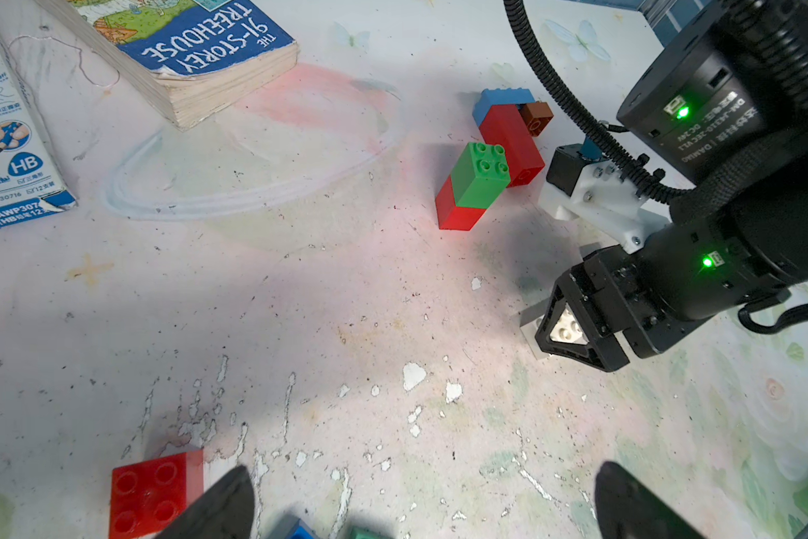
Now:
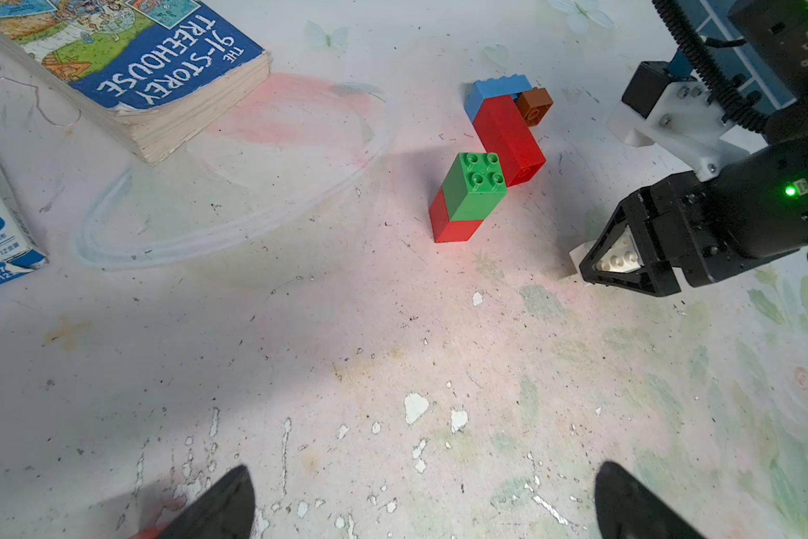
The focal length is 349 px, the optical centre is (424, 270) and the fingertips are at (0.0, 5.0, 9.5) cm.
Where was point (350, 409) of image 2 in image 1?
[352, 370]
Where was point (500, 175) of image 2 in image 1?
[505, 165]
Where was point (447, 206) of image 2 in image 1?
[454, 192]
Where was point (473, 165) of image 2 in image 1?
[481, 153]
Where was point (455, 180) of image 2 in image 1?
[463, 167]
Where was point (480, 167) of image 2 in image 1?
[488, 156]
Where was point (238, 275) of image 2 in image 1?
[255, 237]
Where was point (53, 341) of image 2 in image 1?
[76, 277]
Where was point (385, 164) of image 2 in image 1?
[397, 154]
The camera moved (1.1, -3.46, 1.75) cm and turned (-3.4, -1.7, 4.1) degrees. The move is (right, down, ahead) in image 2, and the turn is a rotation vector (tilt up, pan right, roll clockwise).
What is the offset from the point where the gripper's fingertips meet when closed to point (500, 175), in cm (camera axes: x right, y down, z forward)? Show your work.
In image 1: (505, 165)
Lens distortion: small
Corrected for the turn = (505, 165) rotated by (3.4, 1.7, -4.1) degrees = (509, 135)
Parallax in y = 135 - 175 = -40 px
Pixels from centre = 135 - 270 = -135 px
Depth = (focal length * move down - pixels from centre * move ahead) / parallax = (349 * (-3.46) - (-135) * 1.75) / (-40) = (-1207.54 - (-236.25)) / (-40) = -971.29 / (-40) = 24.3 cm
Right of the camera ~ 5.4 cm
Down from the camera ~ -6.2 cm
Offset = (right, down, depth) - fingertips = (5.4, -6.2, 24.3) - (0.0, 5.0, 9.5) = (5.4, -11.2, 14.8) cm
Between the fingers? no
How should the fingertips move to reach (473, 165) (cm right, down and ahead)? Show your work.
In image 1: (481, 153)
Lens distortion: small
Corrected for the turn = (481, 153) rotated by (3.4, 1.7, -4.1) degrees = (484, 125)
Parallax in y = 125 - 165 = -40 px
Pixels from centre = 125 - 270 = -145 px
Depth = (focal length * move down - pixels from centre * move ahead) / parallax = (349 * (-3.46) - (-145) * 1.75) / (-40) = (-1207.54 - (-253.75)) / (-40) = -953.79 / (-40) = 23.8 cm
Right of the camera ~ 3.4 cm
Down from the camera ~ -6.7 cm
Offset = (right, down, depth) - fingertips = (3.4, -6.7, 23.8) - (0.0, 5.0, 9.5) = (3.4, -11.7, 14.3) cm
Between the fingers? no
